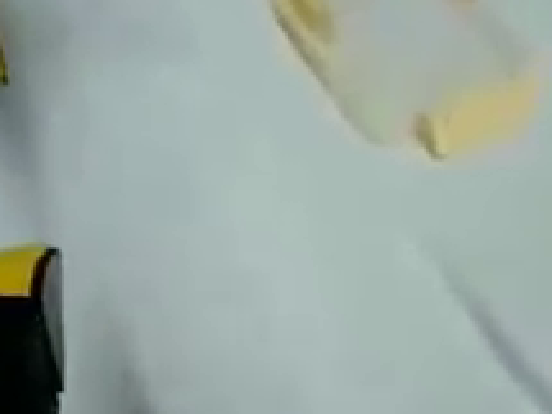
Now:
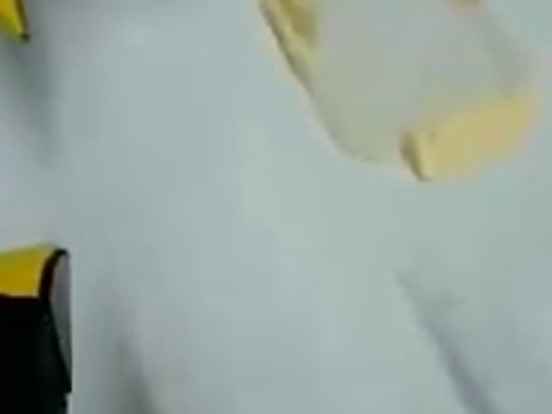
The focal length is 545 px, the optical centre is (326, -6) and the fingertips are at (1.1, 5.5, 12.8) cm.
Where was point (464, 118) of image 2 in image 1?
[473, 100]
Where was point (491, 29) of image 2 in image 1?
[492, 22]
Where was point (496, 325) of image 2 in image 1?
[518, 298]
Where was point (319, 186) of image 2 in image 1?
[342, 170]
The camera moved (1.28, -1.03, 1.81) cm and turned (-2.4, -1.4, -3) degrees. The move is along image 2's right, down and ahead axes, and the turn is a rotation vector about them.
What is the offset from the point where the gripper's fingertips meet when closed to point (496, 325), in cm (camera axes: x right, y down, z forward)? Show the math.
In image 1: (518, 298)
Lens distortion: too large to triangulate
Depth by eye ≈ 16.8 cm
Right of the camera ≈ 6.3 cm
Down from the camera ≈ 12.3 cm
From the fingertips = (right, down, depth) - fingertips = (6.3, 12.3, 16.8) - (1.1, 5.5, 12.8) = (5.2, 6.8, 4.0) cm
Is that point where the fingertips would close? no
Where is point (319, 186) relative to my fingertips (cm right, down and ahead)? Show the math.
In image 1: (342, 170)
Lens distortion: small
With the camera's turn undone = (342, 170) rotated by (2.4, 1.4, 3) degrees = (347, 146)
Parallax in y = 146 - 186 = -40 px
Pixels from centre = 146 - (-6) = 152 px
Depth = (focal length × move down - pixels from centre × move ahead) / parallax = (545 × (-1.03) - 152 × 1.81) / (-40) = (-561.35 - 275.12) / (-40) = -836.47 / (-40) = 20.9 cm
Right of the camera ≈ -0.3 cm
Down from the camera ≈ 7.7 cm
From the fingertips = (right, down, depth) - fingertips = (-0.3, 7.7, 20.9) - (1.1, 5.5, 12.8) = (-1.4, 2.2, 8.1) cm
Is that point where the fingertips would close? no
